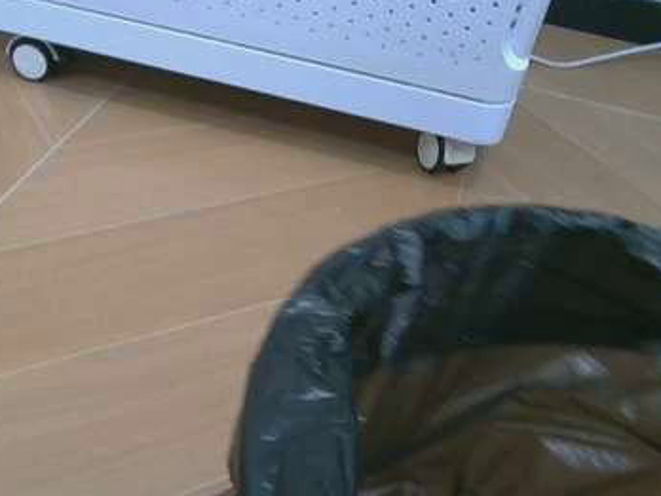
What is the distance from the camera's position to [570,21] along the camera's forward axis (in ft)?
3.91

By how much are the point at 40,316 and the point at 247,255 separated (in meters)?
0.19

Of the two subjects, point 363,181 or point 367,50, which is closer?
point 367,50

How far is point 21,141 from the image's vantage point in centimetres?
74.4

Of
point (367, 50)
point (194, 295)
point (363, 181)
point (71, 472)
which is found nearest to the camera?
point (71, 472)

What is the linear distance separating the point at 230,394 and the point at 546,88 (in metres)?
0.68

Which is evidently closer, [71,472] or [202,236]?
[71,472]

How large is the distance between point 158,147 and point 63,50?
7.44 inches

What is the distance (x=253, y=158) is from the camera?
78.8 cm

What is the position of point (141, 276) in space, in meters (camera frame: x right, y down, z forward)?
(-0.159, 0.024, 0.618)

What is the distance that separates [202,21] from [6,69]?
26.7 centimetres

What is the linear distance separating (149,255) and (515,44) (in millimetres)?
371

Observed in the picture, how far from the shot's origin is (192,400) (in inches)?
20.67

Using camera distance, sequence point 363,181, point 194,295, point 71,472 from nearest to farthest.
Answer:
point 71,472, point 194,295, point 363,181

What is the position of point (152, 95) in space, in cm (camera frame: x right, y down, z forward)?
(-20.2, -17.1, 85.5)

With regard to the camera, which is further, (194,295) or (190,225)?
(190,225)

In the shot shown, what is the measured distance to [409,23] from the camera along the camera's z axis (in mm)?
709

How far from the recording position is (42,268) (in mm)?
605

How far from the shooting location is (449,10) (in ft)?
2.28

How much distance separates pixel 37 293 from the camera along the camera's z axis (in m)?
0.58

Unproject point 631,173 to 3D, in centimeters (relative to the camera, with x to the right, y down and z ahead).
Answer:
(33.1, -7.9, 89.4)

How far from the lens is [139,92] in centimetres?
85.8

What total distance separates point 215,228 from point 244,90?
0.873 feet
